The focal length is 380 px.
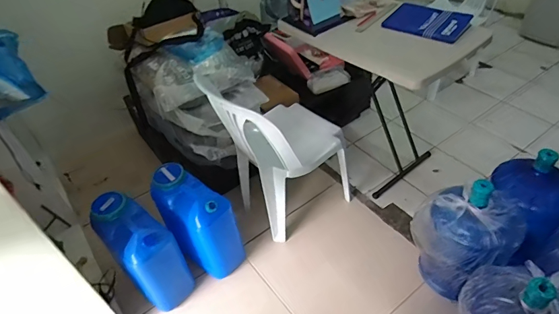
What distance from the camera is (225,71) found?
1.491 meters

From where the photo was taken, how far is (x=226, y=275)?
1425 mm

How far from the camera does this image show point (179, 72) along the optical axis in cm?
142.4

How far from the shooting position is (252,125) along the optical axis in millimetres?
1168

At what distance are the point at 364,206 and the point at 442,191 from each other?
0.448 meters

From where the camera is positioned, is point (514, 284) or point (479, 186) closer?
point (514, 284)

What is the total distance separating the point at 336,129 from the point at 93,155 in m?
1.159

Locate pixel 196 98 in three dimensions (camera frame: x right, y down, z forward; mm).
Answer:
(-313, -220, 1426)

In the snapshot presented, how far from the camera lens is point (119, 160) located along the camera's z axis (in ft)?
6.146

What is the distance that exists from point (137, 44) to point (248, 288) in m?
1.038

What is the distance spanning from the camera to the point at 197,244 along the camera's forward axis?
1.324 meters

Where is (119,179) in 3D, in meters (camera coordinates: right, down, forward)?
(-0.790, 0.111, 1.867)

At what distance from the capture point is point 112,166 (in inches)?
72.72

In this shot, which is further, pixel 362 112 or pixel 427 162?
pixel 362 112

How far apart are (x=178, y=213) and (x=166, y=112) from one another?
0.377 metres

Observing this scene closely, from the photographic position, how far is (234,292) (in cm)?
142.1

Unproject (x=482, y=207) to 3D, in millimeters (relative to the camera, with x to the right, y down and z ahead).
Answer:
(595, 147, 1108)

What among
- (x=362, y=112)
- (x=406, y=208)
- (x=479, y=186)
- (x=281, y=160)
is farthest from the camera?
(x=362, y=112)

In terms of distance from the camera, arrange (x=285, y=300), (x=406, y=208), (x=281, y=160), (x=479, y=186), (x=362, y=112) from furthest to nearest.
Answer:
(x=362, y=112), (x=406, y=208), (x=285, y=300), (x=281, y=160), (x=479, y=186)

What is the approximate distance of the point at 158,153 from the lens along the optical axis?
1.888 meters

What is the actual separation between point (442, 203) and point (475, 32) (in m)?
0.589

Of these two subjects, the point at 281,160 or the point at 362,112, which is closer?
the point at 281,160

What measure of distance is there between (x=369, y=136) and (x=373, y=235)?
0.572m
